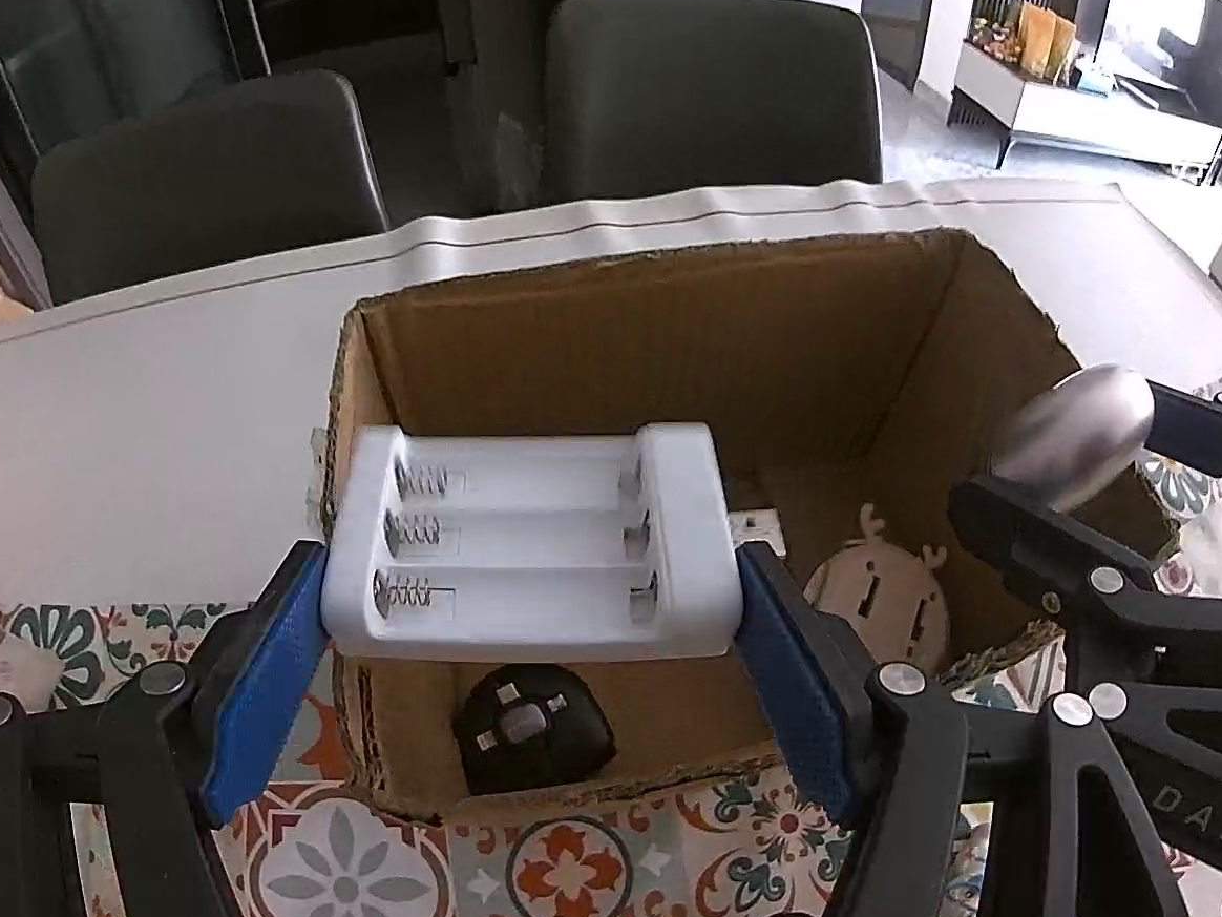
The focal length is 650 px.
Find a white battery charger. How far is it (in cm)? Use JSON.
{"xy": [470, 549], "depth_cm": 12.0}
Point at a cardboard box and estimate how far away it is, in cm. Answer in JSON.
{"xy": [849, 369], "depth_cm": 25.7}
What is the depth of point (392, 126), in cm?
222.8
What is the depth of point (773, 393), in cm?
26.3
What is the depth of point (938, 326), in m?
0.238
